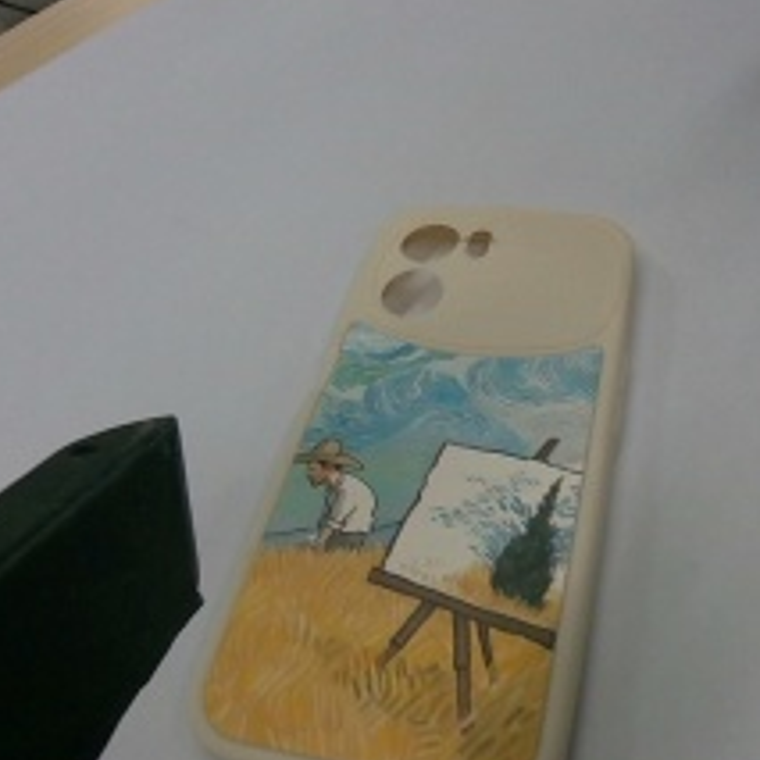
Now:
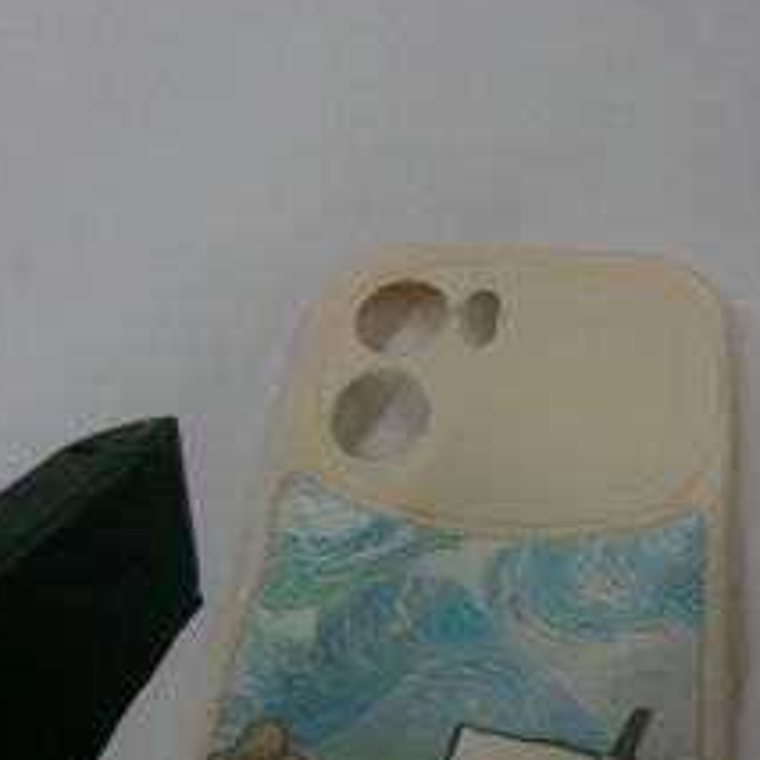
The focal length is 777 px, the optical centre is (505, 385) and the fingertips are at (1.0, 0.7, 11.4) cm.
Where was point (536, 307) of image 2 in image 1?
[514, 238]
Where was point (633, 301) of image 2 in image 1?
[576, 237]
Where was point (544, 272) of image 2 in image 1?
[520, 221]
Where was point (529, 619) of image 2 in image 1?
[492, 393]
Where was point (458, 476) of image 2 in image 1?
[457, 324]
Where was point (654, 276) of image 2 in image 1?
[591, 225]
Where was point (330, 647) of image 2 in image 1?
[372, 404]
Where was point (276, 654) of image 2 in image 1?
[339, 408]
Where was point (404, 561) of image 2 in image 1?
[420, 364]
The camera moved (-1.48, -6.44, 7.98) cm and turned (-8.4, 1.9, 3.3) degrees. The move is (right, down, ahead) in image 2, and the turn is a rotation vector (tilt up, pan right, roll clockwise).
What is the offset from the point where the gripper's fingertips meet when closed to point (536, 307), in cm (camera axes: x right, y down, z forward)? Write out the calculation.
Match in image 1: (514, 238)
Lens distortion: small
Without the rotation = (514, 238) rotated by (8.4, -1.9, -3.3) degrees = (476, 116)
Parallax in y = 116 - 307 = -191 px
Pixels from centre = 116 - 385 = -269 px
Depth = (focal length * move down - pixels from centre * move ahead) / parallax = (777 * (-6.44) - (-269) * 7.98) / (-191) = (-5003.88 - (-2146.62)) / (-191) = -2857.26 / (-191) = 15.0 cm
Right of the camera = (x - centre x) * depth / focal length = (536 - 505) * 15.0 / 777 = 0.6 cm
Down from the camera = (y - centre y) * depth / focal length = (307 - 385) * 15.0 / 777 = -1.5 cm
Offset = (right, down, depth) - fingertips = (0.6, -1.5, 15.0) - (1.0, 0.7, 11.4) = (-0.4, -2.2, 3.6) cm
If I closed now, would that point be between the fingertips? no
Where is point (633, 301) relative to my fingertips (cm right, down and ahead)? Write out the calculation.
Match in image 1: (576, 237)
Lens distortion: small
Without the rotation = (576, 237) rotated by (8.4, -1.9, -3.3) degrees = (540, 112)
Parallax in y = 112 - 301 = -189 px
Pixels from centre = 112 - 385 = -273 px
Depth = (focal length * move down - pixels from centre * move ahead) / parallax = (777 * (-6.44) - (-273) * 7.98) / (-189) = (-5003.88 - (-2178.54)) / (-189) = -2825.34 / (-189) = 14.9 cm
Right of the camera = (x - centre x) * depth / focal length = (633 - 505) * 14.9 / 777 = 2.5 cm
Down from the camera = (y - centre y) * depth / focal length = (301 - 385) * 14.9 / 777 = -1.6 cm
Offset = (right, down, depth) - fingertips = (2.5, -1.6, 14.9) - (1.0, 0.7, 11.4) = (1.5, -2.3, 3.5) cm
If I closed now, would that point be between the fingertips? no
